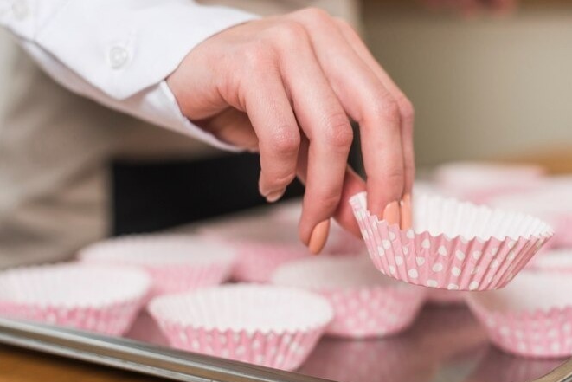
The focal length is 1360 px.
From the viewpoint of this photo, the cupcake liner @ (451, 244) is 0.456 m away.
